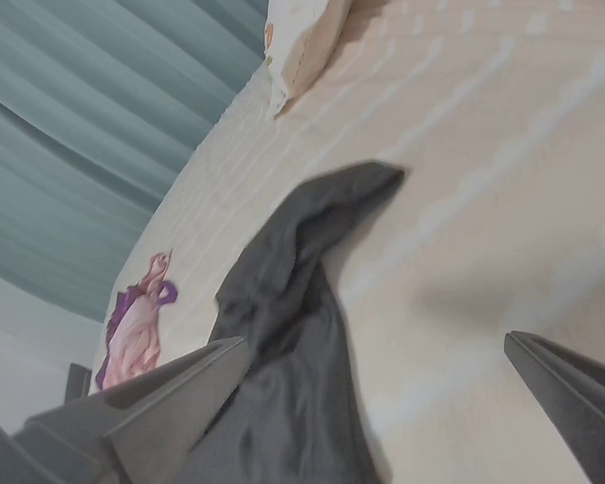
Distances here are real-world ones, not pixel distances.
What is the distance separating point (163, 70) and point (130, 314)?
3.937ft

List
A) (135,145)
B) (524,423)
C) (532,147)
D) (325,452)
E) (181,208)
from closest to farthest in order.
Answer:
1. (524,423)
2. (532,147)
3. (325,452)
4. (181,208)
5. (135,145)

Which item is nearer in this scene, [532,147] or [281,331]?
[532,147]

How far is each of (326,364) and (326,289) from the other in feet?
0.166

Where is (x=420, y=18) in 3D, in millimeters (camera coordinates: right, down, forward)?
(126, -258, 244)

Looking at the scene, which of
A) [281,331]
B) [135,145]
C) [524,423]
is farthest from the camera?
[135,145]

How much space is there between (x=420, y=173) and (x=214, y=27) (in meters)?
1.386

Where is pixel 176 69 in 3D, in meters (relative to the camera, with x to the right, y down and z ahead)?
(-0.645, -0.787, 1.187)

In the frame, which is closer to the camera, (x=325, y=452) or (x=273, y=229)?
(x=325, y=452)

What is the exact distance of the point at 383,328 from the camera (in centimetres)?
15.1

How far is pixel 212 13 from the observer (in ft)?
3.381

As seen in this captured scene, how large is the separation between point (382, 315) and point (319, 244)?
0.058 m

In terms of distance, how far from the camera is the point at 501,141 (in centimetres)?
12.9

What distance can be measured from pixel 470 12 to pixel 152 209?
6.239ft

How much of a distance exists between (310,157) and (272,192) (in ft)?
0.213

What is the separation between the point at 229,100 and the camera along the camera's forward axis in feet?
4.382

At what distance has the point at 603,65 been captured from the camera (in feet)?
0.268

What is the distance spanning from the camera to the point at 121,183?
5.167 feet

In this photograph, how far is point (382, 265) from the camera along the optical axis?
0.168 m

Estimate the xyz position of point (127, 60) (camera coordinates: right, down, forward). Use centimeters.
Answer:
(-88.8, -80.7, 111.1)

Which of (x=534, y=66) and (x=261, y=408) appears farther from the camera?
(x=261, y=408)

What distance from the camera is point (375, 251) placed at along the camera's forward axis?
0.176 metres

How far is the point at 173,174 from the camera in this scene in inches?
62.76
